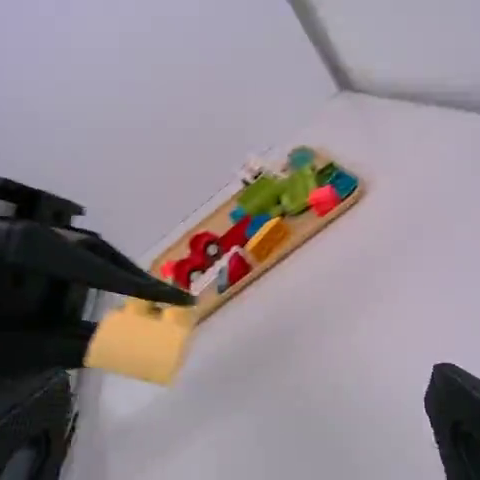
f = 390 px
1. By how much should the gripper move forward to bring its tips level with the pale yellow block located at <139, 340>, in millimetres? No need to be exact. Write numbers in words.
forty-five millimetres
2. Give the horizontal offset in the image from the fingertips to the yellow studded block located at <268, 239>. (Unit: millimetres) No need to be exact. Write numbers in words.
right twenty-four millimetres
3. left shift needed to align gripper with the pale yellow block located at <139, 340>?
yes
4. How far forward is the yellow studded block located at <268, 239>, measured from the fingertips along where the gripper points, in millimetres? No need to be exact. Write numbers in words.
four hundred seven millimetres
